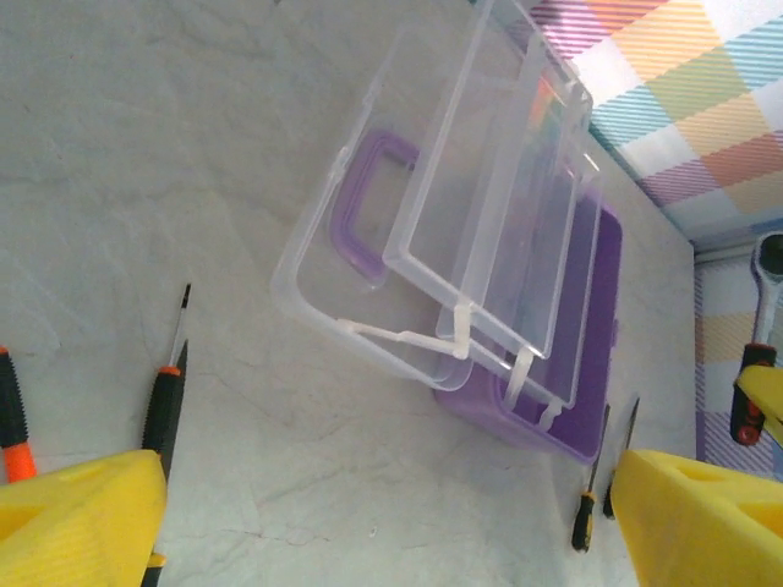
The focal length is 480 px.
If I poke the left side of the orange-and-black screwdriver seen at (20, 465), as seen in the image, does it move closer to the purple handle seen at (379, 143)? Answer in JSON.
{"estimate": "yes"}
Should a person facing the camera turn right to look at the orange-and-black screwdriver seen at (20, 465)? Answer in JSON.
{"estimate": "yes"}
